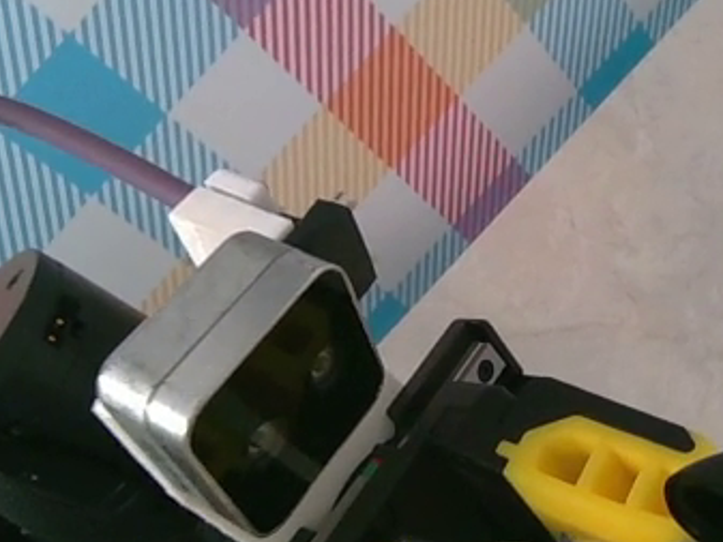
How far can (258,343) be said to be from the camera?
14.1cm

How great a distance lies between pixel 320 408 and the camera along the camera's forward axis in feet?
0.536

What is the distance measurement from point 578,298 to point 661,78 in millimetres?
217

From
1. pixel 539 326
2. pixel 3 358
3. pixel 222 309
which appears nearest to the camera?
pixel 222 309

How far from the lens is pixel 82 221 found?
683 millimetres

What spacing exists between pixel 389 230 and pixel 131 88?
0.819 feet

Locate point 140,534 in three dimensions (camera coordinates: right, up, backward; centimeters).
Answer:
(-6.2, -7.5, -24.7)

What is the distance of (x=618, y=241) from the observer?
0.605 meters

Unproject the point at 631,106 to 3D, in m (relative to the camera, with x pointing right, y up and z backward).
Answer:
(0.226, 0.139, -0.686)

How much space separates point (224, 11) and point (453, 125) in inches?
8.65

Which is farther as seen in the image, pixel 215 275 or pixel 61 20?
pixel 61 20

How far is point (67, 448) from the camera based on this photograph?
24.2 centimetres

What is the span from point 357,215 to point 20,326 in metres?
0.541

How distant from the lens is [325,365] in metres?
0.160

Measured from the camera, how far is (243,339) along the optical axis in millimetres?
142

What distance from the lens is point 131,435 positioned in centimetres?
14.9

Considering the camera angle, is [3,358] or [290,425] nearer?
[290,425]

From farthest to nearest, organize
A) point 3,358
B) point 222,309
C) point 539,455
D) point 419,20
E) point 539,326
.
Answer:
point 419,20, point 539,326, point 3,358, point 539,455, point 222,309

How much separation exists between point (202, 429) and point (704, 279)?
465mm

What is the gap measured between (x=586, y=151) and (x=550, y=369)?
0.694 ft

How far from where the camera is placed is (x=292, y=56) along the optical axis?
682mm

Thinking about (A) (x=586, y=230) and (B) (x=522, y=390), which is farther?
(A) (x=586, y=230)

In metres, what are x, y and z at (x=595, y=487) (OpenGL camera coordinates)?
(0.046, -0.043, -0.162)
